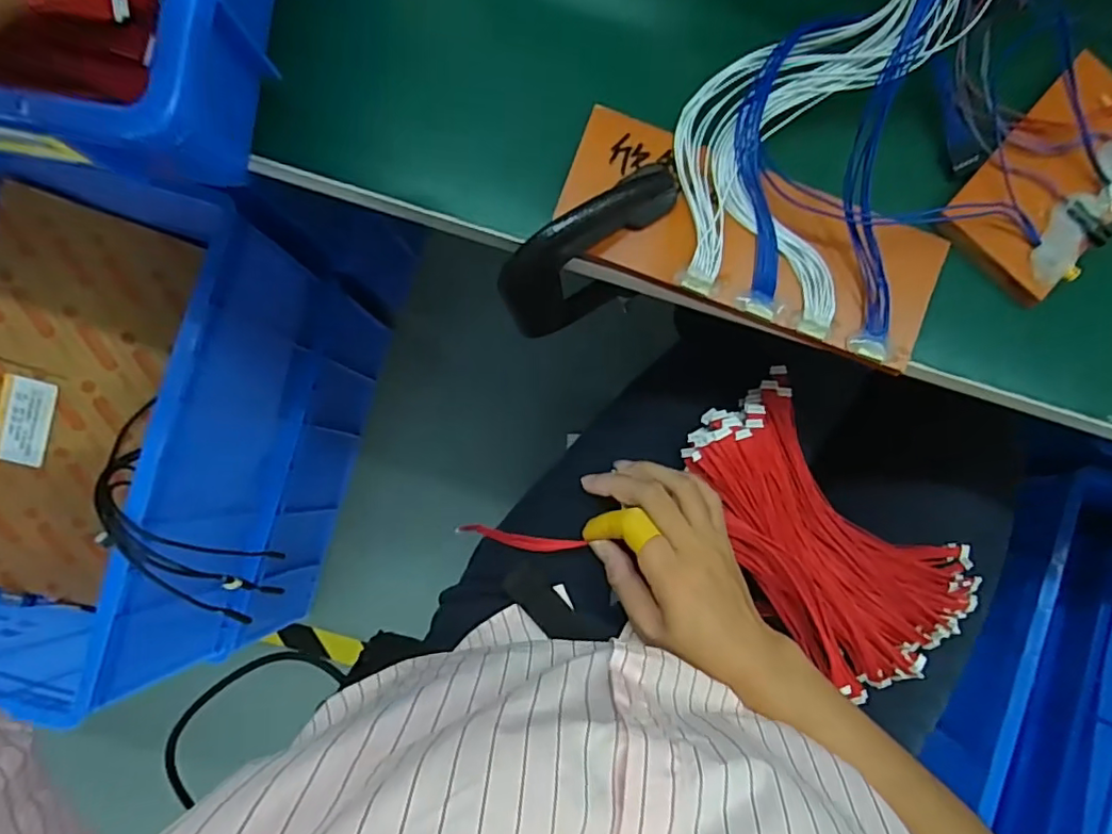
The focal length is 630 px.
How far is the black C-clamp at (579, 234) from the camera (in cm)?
36.5
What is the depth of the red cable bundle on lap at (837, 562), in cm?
44.6
